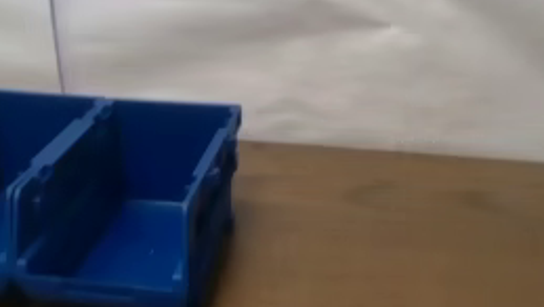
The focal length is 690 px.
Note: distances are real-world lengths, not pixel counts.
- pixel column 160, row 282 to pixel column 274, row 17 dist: 240 mm
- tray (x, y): column 110, row 287
